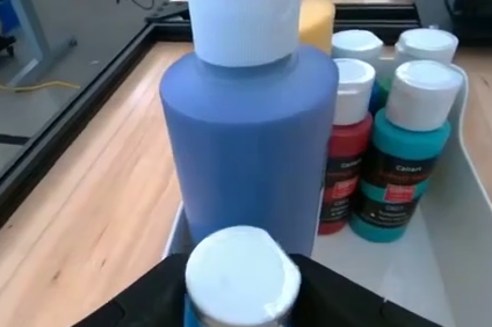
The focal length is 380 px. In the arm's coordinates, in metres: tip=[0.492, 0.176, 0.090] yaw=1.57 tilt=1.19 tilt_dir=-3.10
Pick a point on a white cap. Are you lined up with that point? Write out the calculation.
White cap: pixel (245, 26)
Spot straight below the gripper: (238, 274)
Error right in the image ≈ 0.006 m
Error up in the image ≈ 0.022 m
Image right, in the arm's axes = (cos(yaw), sin(yaw)) = (cos(1.57), sin(1.57)) = (0.001, 1.000)
Image up, in the arm's axes = (-sin(yaw), cos(yaw)) = (-1.000, 0.001)
Move = error right * image right + error up * image up = 0.006 * (0.001, 1.000) + 0.022 * (-1.000, 0.001) = (-0.022, 0.006) m
New position = tip + move = (0.492, 0.176) + (-0.022, 0.006) = (0.470, 0.182) m
Length of the move = sqrt((-0.022)^2 + 0.006^2) = 0.023 m
Lined up (within 0.02 m)? 0.023 >= 0.02, so no
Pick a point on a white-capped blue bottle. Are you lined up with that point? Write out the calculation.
White-capped blue bottle: pixel (248, 89)
Spot straight below the gripper: (238, 274)
Error right in the image ≈ 0.006 m
Error up in the image ≈ 0.019 m
Image right, in the arm's axes = (cos(yaw), sin(yaw)) = (cos(1.57), sin(1.57)) = (0.001, 1.000)
Image up, in the arm's axes = (-sin(yaw), cos(yaw)) = (-1.000, 0.001)
Move = error right * image right + error up * image up = 0.006 * (0.001, 1.000) + 0.019 * (-1.000, 0.001) = (-0.019, 0.006) m
New position = tip + move = (0.492, 0.176) + (-0.019, 0.006) = (0.473, 0.182) m
Length of the move = sqrt((-0.019)^2 + 0.006^2) = 0.01992 m
Lined up (within 0.02 m)? 0.01992 < 0.02, so yes
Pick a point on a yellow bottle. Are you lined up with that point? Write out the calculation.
Yellow bottle: pixel (320, 33)
Spot straight below the gripper: (238, 274)
Error right in the image ≈ 0.037 m
Error up in the image ≈ 0.073 m
Image right, in the arm's axes = (cos(yaw), sin(yaw)) = (cos(1.57), sin(1.57)) = (0.001, 1.000)
Image up, in the arm's axes = (-sin(yaw), cos(yaw)) = (-1.000, 0.001)
Move = error right * image right + error up * image up = 0.037 * (0.001, 1.000) + 0.073 * (-1.000, 0.001) = (-0.073, 0.037) m
New position = tip + move = (0.492, 0.176) + (-0.073, 0.037) = (0.419, 0.213) m
Length of the move = sqrt((-0.073)^2 + 0.037^2) = 0.082 m
Lined up (within 0.02 m)? 0.082 >= 0.02, so no
